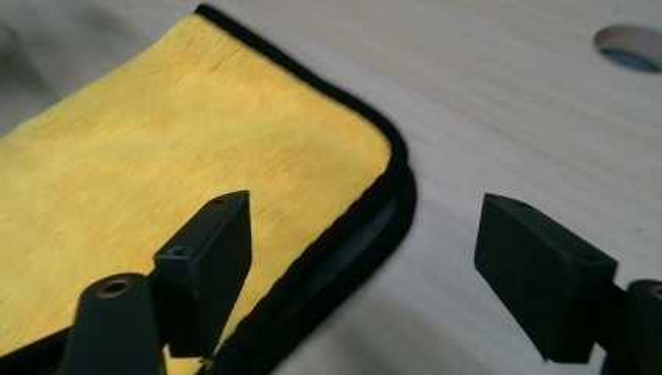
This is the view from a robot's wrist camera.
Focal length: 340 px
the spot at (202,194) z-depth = 166 millimeters
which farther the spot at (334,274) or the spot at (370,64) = the spot at (370,64)
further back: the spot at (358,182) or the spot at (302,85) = the spot at (302,85)
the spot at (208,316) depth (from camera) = 69 millimeters
